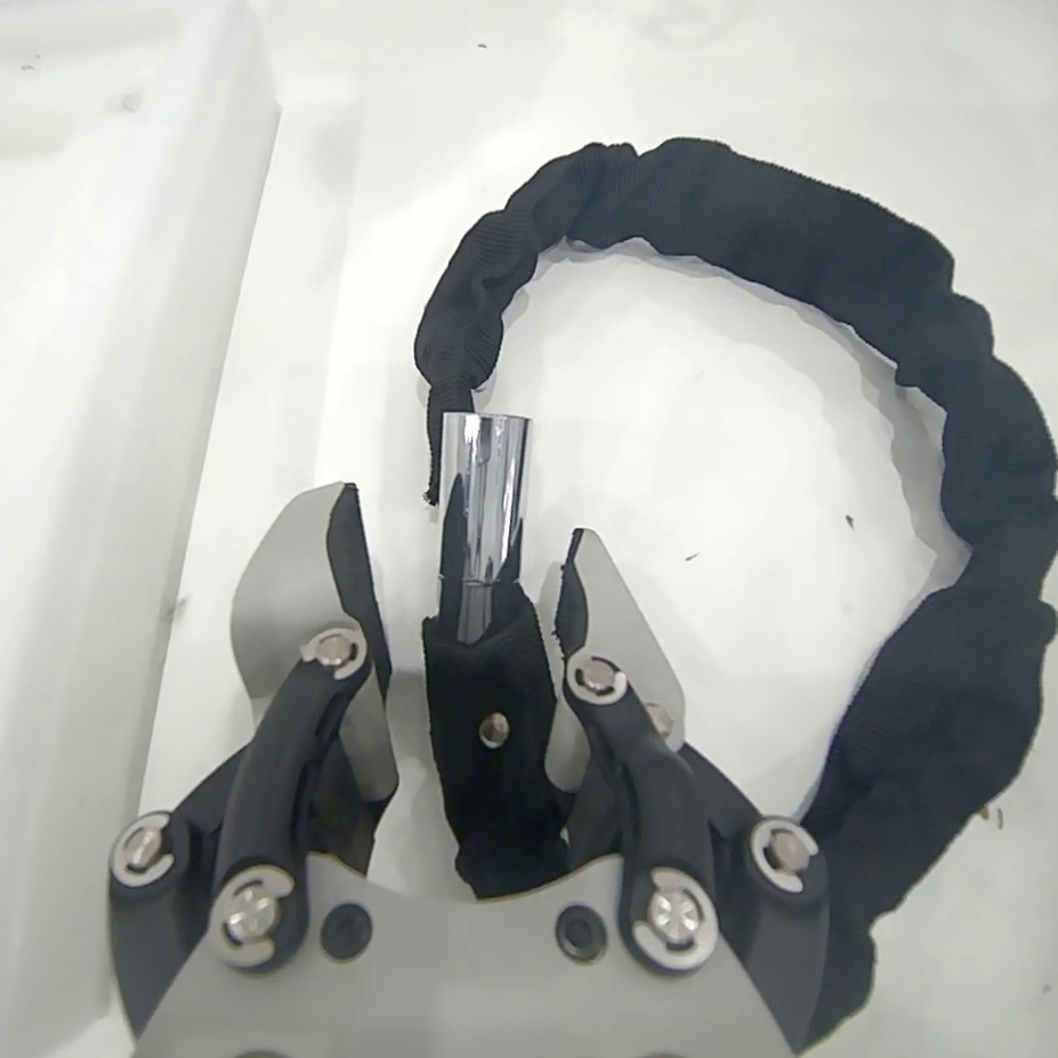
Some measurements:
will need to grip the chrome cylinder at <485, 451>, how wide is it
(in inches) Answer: 0.7 in
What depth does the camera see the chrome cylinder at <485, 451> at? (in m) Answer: 0.114 m
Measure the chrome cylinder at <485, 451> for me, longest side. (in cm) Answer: 4.7 cm
